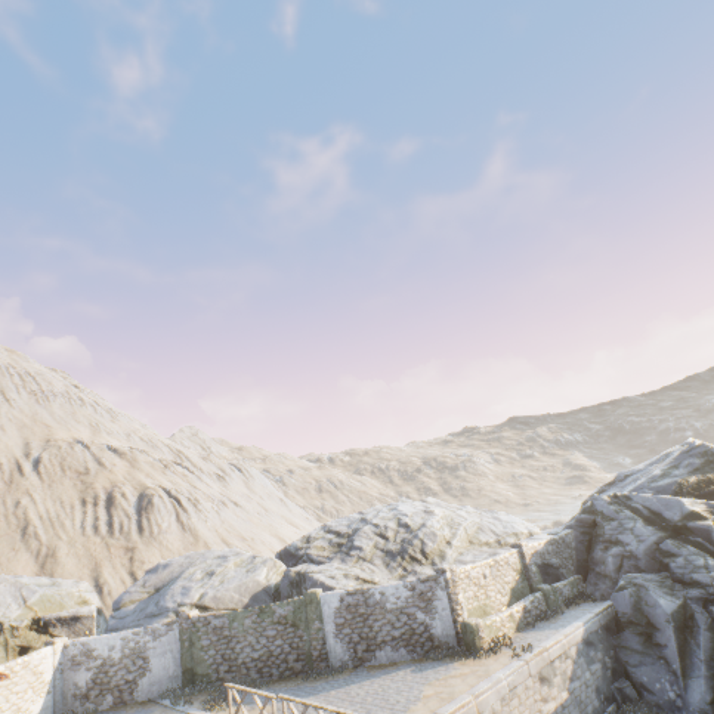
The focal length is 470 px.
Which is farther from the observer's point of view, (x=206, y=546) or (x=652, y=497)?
(x=206, y=546)

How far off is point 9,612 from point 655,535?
30.9m

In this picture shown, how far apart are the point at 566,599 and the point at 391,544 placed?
9.95 metres

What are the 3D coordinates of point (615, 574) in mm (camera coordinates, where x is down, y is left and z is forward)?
(10255, -12109, 21551)

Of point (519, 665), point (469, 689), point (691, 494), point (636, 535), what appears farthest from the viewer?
point (691, 494)

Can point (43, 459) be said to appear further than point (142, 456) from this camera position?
No

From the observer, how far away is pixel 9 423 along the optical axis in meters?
63.4

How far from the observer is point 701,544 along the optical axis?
2047cm

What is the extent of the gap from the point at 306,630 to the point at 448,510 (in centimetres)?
1597

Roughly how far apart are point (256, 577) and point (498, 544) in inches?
601

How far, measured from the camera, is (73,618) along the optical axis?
23012 mm

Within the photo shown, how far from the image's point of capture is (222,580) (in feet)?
82.0

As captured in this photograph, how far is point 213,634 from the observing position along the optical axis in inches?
831

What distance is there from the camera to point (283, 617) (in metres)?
20.6

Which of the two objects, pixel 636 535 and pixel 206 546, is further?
pixel 206 546

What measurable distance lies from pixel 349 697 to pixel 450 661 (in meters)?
4.18

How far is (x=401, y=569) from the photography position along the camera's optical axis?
2582 centimetres

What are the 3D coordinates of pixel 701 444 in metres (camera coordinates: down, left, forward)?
(5.38, -20.77, 28.00)

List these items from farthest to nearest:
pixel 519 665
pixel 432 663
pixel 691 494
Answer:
pixel 691 494, pixel 432 663, pixel 519 665

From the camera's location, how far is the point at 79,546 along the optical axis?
145 ft

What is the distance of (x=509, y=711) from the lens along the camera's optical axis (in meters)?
14.5

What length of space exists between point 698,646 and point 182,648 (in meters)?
21.5

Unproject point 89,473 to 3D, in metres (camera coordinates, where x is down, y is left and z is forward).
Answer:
(14.20, 31.91, 56.41)
